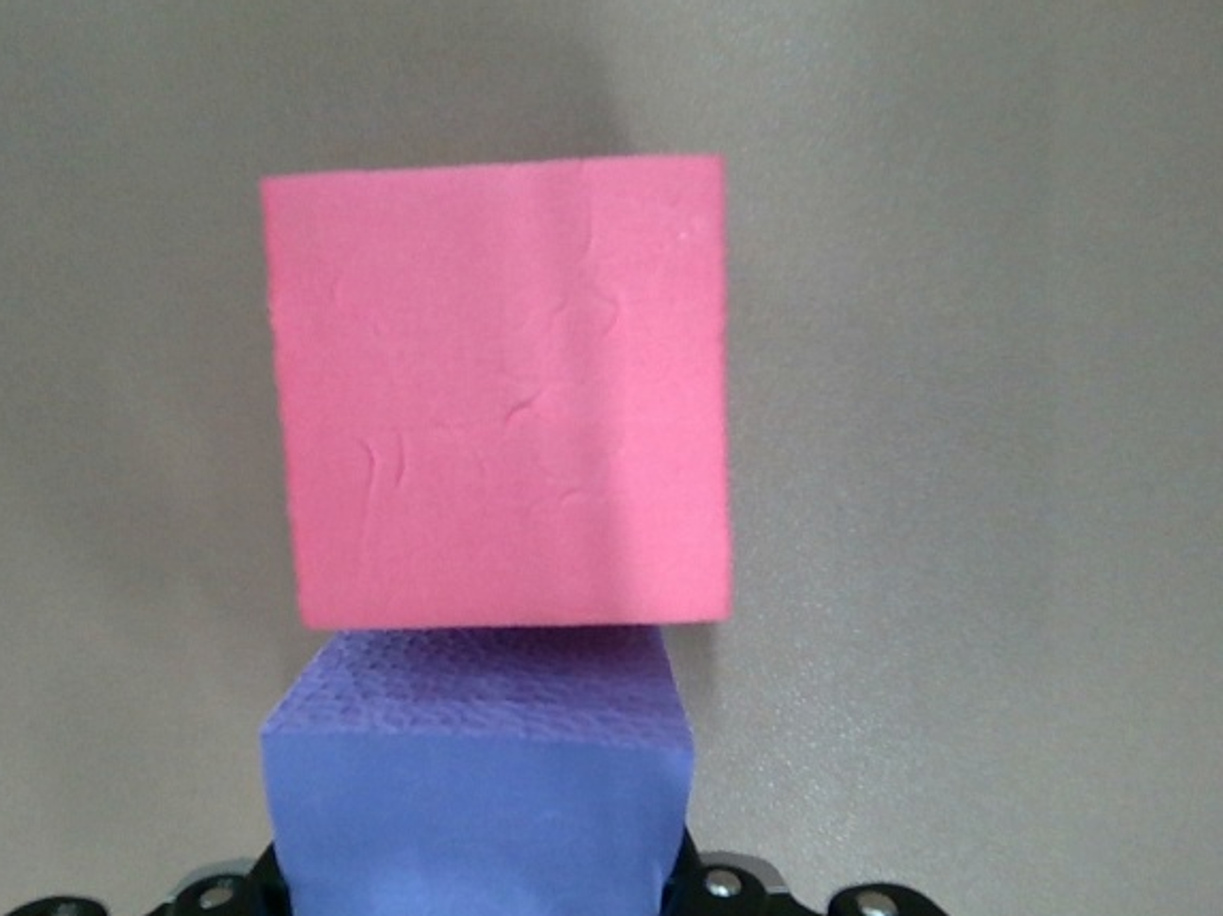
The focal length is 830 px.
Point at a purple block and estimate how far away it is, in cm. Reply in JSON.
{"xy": [481, 786], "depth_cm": 10.9}
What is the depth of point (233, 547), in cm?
17.5
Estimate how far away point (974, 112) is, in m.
0.15
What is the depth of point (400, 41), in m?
0.15
